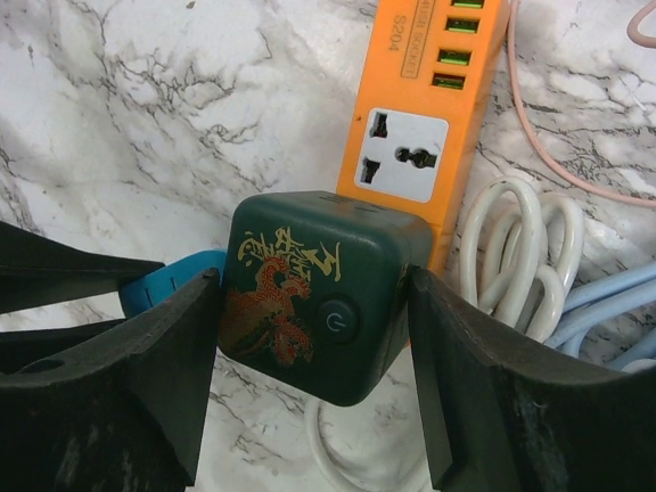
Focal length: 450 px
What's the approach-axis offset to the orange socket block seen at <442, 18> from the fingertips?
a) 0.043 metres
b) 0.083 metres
b
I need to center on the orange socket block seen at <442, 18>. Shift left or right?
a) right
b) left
a
